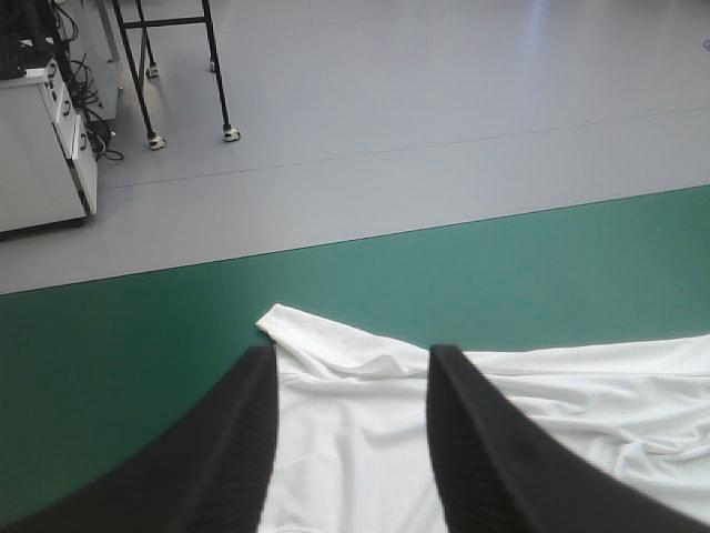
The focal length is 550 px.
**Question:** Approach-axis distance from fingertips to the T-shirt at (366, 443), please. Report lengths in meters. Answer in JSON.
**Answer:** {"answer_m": 0.31}

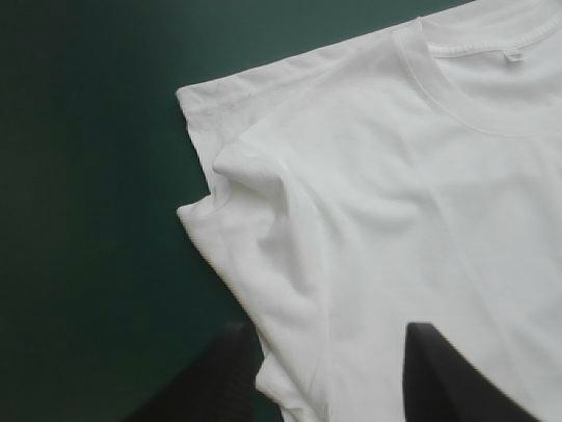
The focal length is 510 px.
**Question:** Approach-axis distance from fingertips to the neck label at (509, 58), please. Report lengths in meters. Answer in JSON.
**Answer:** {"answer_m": 0.33}

